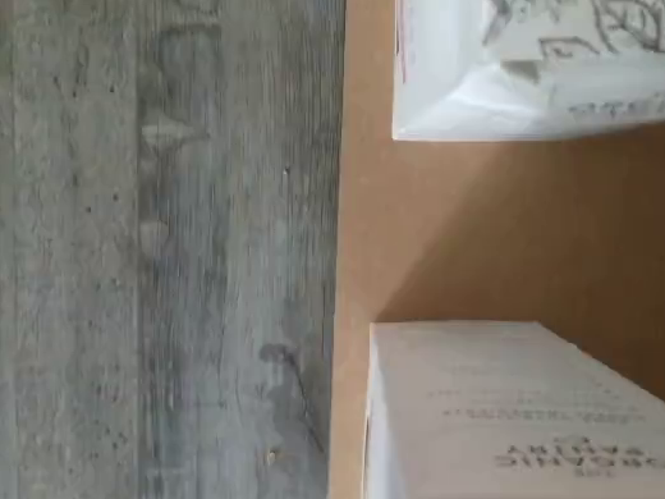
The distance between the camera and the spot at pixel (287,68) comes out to 35.9 cm.
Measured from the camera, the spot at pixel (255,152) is 36.1 cm away.
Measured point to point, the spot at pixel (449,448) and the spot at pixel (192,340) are 24.3 cm apart.
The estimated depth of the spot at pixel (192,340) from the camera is 36.8 cm.
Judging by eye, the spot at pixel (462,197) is 29.3 cm from the camera.
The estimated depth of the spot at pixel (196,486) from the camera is 37.4 cm.
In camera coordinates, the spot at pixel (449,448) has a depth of 14.1 cm.
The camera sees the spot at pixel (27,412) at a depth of 36.9 cm.
